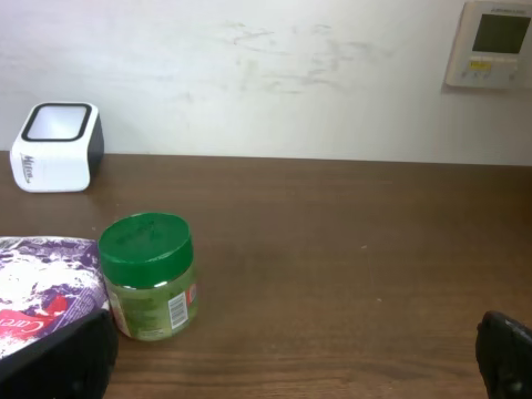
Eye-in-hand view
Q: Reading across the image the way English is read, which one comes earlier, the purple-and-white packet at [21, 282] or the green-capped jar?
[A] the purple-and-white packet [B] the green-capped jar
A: A
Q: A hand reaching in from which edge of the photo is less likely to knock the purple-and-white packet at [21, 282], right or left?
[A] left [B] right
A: B
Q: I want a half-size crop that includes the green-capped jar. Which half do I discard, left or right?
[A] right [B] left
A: A
